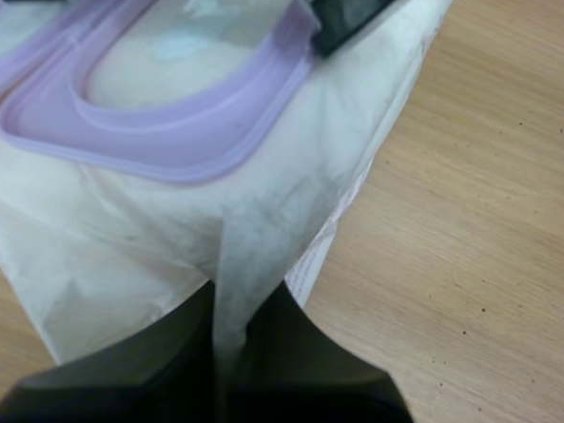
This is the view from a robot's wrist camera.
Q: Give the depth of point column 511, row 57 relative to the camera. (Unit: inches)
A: 8.8 in
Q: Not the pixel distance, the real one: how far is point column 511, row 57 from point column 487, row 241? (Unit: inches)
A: 5.2 in
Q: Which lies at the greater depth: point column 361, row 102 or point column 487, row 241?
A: point column 361, row 102
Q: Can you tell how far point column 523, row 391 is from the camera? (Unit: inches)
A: 5.6 in
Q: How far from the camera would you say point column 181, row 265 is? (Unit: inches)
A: 6.0 in
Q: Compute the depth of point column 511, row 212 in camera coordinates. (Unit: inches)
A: 6.9 in
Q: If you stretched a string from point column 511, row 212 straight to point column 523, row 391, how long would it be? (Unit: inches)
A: 3.1 in
